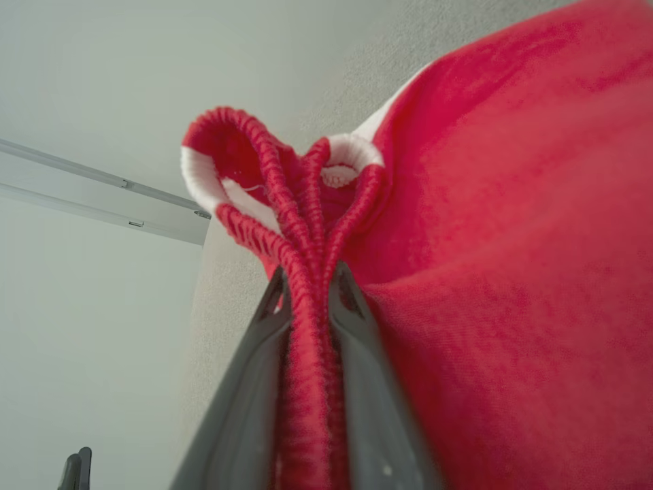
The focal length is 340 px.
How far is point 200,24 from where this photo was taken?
0.60 m

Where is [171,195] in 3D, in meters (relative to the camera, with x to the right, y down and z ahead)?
(-0.578, -0.183, 1.214)

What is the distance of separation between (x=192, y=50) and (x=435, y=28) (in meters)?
0.59

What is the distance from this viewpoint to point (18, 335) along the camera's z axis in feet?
2.33

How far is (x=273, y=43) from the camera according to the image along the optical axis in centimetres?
63.2

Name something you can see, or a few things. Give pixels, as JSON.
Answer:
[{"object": "gathered ribbed hem", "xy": [305, 205]}]

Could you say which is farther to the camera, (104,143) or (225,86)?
(104,143)

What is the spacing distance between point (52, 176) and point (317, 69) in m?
0.86

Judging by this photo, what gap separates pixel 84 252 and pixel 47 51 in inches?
18.98

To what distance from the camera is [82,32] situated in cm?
62.3

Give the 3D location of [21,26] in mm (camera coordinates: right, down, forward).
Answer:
(-617, -446, 607)

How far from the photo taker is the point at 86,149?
0.99m

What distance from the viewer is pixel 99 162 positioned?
3.466 ft

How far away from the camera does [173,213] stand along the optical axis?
3.948 feet

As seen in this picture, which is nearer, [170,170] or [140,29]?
[140,29]

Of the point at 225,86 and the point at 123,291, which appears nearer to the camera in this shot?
the point at 225,86

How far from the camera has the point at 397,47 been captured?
0.950ft

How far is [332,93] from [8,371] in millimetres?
889
